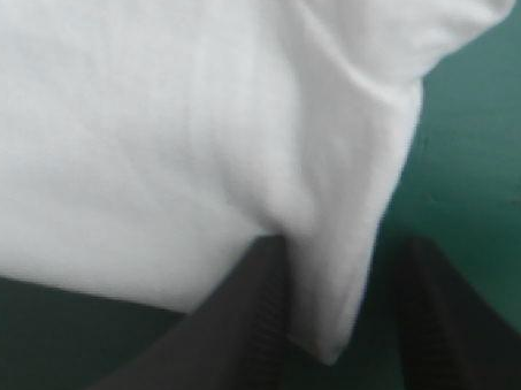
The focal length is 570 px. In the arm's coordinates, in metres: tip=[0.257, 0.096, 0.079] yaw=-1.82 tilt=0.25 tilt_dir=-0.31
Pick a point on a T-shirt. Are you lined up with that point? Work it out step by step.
T-shirt: pixel (178, 52)
Going straight down, the gripper lands at: (344, 277)
Error right in the picture ≈ -0.034 m
Error up in the picture ≈ 0.047 m
Picture right, in the arm's axes = (cos(yaw), sin(yaw)) = (cos(-1.82), sin(-1.82)) = (-0.247, -0.969)
Picture up, in the arm's axes = (-sin(yaw), cos(yaw)) = (0.969, -0.247)
Move = error right * picture right + error up * picture up = -0.034 * (-0.247, -0.969) + 0.047 * (0.969, -0.247) = (0.054, 0.021) m
Goal = tip + move = (0.257, 0.096) + (0.054, 0.021) = (0.311, 0.117) m
Length of the move = sqrt(0.054^2 + 0.021^2) = 0.058 m
Lined up (within 0.02 m)? 0.058 >= 0.02, so no
